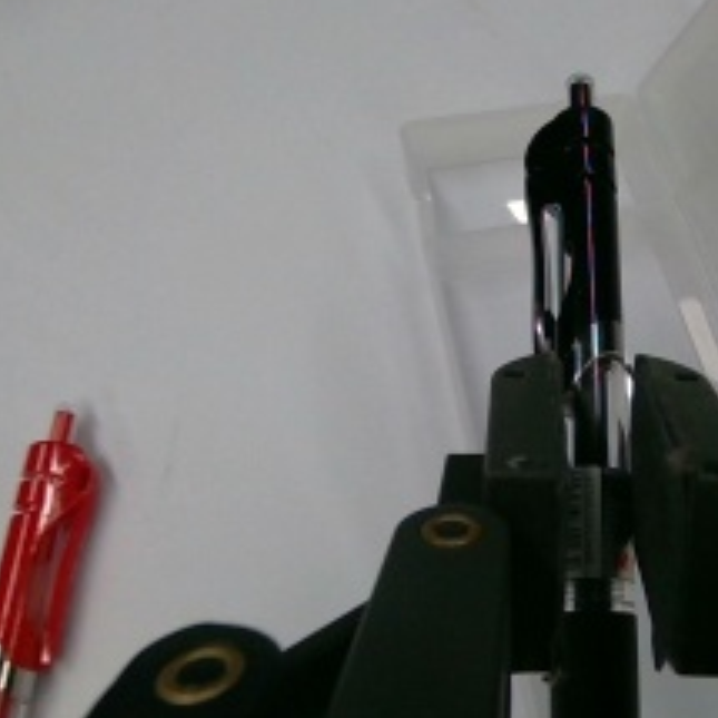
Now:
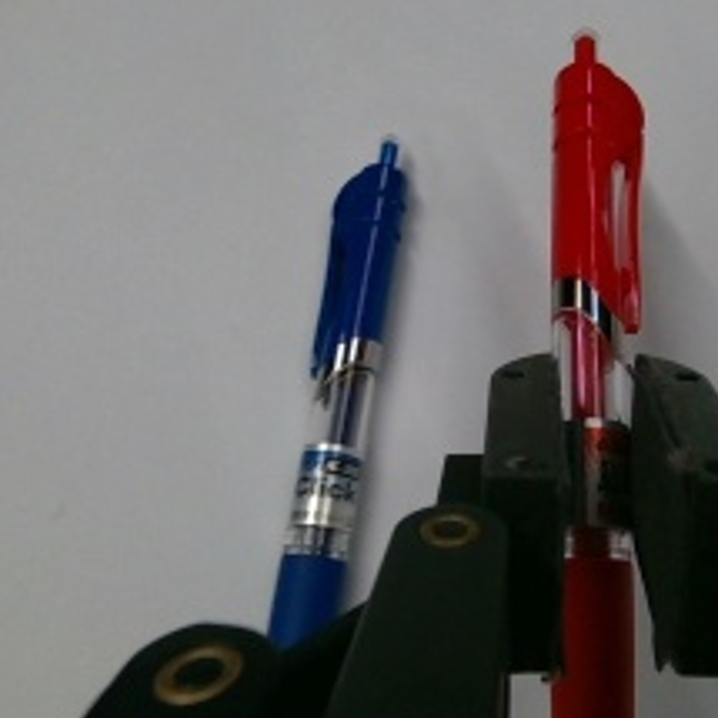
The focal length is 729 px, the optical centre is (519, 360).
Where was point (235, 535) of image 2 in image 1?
out of view
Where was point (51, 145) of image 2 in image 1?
out of view
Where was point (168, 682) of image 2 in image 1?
on the gripper
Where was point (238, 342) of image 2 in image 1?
out of view
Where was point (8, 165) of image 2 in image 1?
out of view
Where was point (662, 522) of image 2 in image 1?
on the gripper
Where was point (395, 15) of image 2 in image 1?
out of view
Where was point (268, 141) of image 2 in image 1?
out of view
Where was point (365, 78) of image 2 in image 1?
out of view
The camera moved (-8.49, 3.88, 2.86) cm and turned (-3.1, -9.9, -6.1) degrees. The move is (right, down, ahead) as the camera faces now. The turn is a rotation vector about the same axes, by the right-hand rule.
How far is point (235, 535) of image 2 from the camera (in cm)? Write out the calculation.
Match in image 1: out of view, so can't triangulate
Depth by eye ≈ 14.1 cm
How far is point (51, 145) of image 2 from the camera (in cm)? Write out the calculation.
Match in image 1: out of view, so can't triangulate
Depth by eye ≈ 18.4 cm
